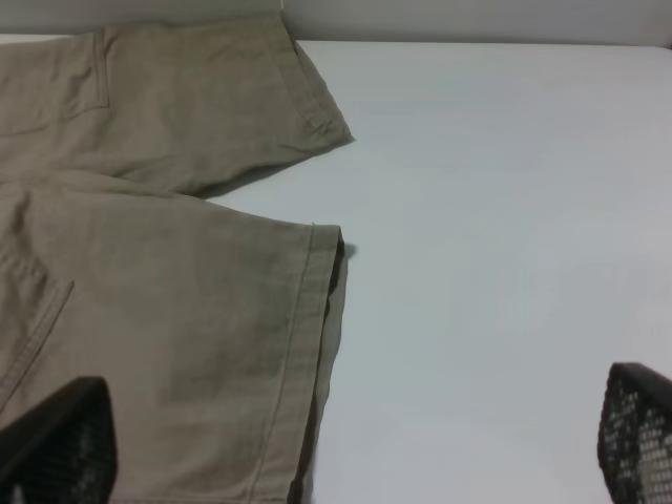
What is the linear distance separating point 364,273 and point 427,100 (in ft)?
0.712

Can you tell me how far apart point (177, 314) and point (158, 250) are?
0.164 feet

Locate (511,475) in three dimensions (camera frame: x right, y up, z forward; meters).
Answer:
(0.099, -0.127, 0.368)

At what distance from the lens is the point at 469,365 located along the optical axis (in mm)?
416

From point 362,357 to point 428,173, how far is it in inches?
7.34

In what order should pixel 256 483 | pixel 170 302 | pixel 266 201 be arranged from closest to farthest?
pixel 256 483, pixel 170 302, pixel 266 201

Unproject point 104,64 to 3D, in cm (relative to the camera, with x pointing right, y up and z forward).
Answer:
(-21.6, 17.3, 59.6)

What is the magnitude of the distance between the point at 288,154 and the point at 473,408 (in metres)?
0.262

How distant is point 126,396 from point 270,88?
1.028 ft

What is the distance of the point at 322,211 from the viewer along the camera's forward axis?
508 millimetres

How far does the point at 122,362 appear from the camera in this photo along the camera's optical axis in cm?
40.3

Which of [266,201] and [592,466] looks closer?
[592,466]

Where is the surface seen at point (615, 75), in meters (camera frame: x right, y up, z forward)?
(0.267, 0.171, 0.622)

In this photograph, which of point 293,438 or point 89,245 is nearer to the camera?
point 293,438

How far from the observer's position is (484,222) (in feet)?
1.635

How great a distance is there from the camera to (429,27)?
2.186ft

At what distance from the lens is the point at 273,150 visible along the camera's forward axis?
0.544 m

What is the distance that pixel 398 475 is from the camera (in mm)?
369

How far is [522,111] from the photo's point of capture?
1.926 ft

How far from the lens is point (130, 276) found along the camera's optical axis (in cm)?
43.4

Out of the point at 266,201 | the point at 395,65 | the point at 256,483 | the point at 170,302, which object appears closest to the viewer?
the point at 256,483

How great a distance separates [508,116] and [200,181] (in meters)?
0.284
